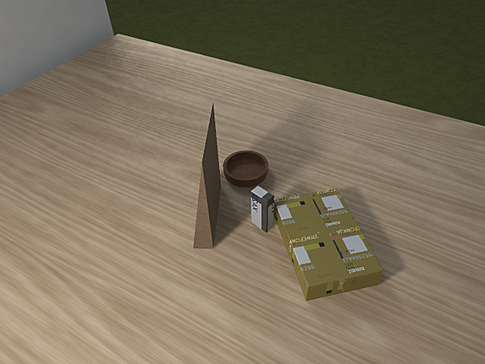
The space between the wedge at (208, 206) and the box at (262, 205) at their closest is 4 cm.
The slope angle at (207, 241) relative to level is 90 degrees.
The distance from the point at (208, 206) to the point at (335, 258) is 14 cm.
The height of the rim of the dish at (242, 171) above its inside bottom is 1 cm.
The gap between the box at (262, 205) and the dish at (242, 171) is 5 cm.
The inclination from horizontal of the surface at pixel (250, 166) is 0 degrees.
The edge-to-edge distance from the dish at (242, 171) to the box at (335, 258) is 5 cm.
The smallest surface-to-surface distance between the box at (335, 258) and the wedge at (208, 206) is 7 cm.
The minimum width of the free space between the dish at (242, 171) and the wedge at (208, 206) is 1 cm.
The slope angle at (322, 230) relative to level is 0 degrees.
